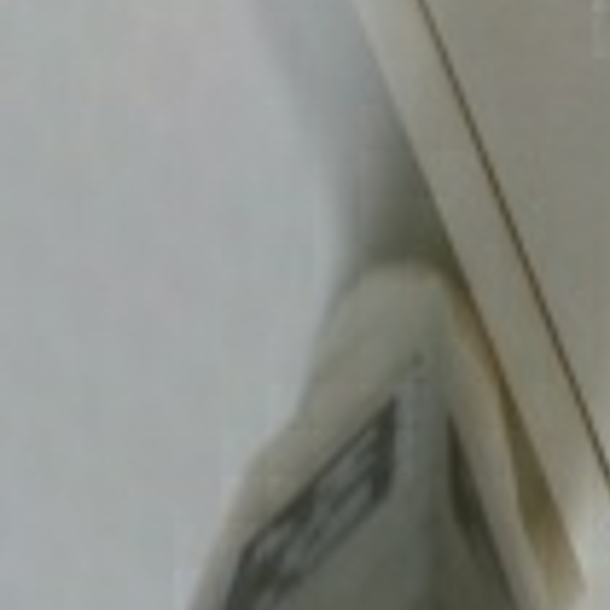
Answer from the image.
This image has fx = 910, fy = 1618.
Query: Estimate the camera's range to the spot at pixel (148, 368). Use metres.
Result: approximately 0.15 metres
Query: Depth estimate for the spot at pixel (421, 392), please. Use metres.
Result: approximately 0.10 metres
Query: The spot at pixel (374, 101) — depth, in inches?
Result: approximately 6 inches
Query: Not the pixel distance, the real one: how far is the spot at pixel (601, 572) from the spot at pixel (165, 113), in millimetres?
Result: approximately 78 millimetres
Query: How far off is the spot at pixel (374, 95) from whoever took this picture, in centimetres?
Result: approximately 14 centimetres
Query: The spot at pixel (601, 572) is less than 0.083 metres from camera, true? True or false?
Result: false
